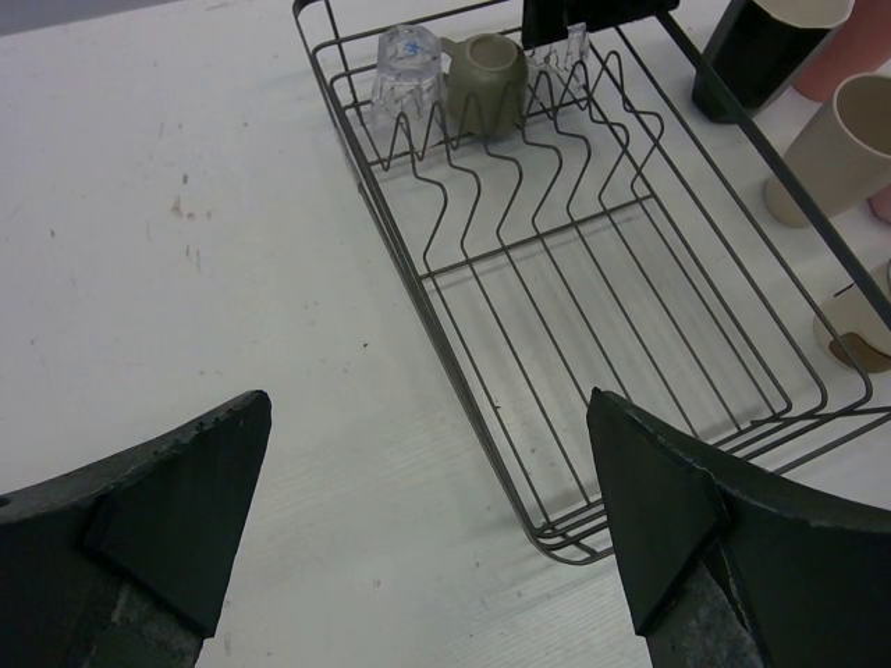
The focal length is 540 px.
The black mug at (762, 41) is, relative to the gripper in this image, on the right.
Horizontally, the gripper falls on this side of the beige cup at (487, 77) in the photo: left
